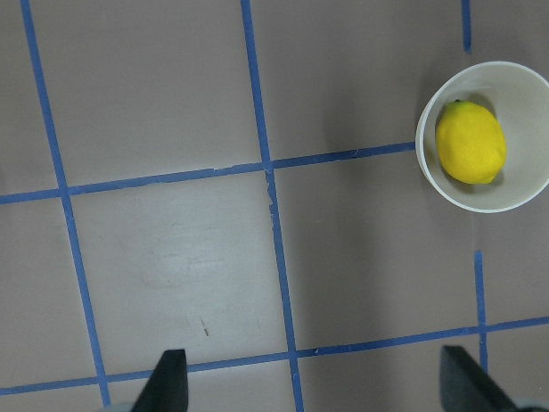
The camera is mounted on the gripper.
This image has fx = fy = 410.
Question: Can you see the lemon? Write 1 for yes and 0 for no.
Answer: 1

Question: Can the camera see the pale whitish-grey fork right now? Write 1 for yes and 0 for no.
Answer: 0

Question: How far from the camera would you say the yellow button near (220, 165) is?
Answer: I can't spot any yellow button.

